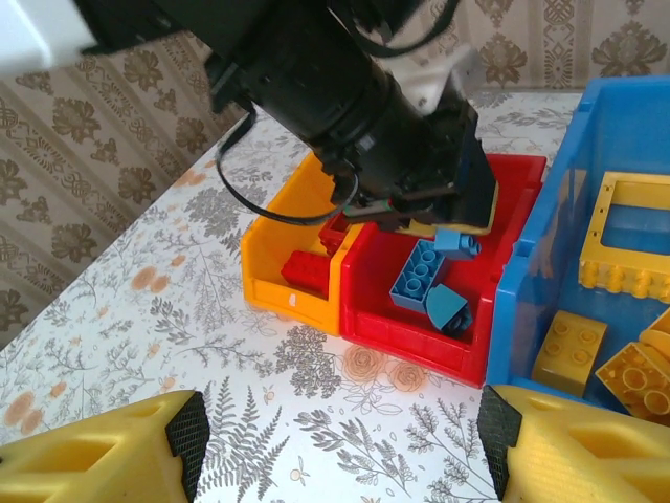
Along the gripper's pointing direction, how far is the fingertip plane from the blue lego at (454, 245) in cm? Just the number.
19.1
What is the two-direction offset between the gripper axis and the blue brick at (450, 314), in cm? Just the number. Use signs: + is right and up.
[8.6, -10.3]
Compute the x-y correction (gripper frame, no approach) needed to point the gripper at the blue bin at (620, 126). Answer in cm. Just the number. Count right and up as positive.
[21.8, 2.7]
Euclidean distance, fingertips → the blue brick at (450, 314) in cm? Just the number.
23.3
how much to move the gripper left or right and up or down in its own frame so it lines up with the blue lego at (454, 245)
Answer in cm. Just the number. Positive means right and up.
[8.2, -4.6]
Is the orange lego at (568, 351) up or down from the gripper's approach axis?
down
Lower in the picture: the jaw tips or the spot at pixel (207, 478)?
the spot at pixel (207, 478)
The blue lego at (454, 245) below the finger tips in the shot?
no
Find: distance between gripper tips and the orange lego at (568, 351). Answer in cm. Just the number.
24.1
